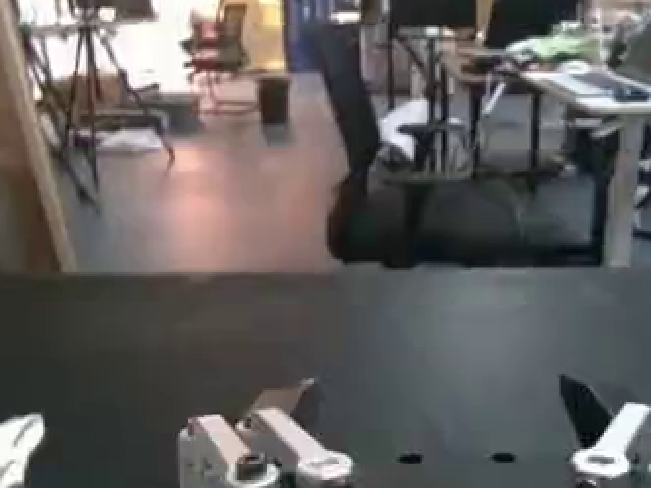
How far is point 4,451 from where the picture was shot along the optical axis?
1.511 ft

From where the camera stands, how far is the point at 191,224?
3.342 m

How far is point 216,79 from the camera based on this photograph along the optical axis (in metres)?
6.644

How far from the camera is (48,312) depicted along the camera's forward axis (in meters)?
0.659

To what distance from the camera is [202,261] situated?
2.905m

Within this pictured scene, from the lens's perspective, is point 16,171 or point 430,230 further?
point 430,230

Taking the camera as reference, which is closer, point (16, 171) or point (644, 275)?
point (644, 275)

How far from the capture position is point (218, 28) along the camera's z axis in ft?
21.350

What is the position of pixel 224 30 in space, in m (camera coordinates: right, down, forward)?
(-0.965, -2.088, 6.528)

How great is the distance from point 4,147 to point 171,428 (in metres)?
1.150

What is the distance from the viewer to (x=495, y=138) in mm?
4267

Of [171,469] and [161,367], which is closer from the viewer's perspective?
[171,469]

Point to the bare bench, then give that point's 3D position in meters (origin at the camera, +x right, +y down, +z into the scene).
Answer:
[428,340], at (0.091, 0.084, 0.563)

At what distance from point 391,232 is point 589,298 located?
40.44 inches

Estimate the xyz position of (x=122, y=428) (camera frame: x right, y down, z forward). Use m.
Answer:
(-0.142, 0.131, 0.485)

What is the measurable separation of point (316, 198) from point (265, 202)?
10.90 inches

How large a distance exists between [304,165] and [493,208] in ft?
8.546

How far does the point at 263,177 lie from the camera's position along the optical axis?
407.4cm
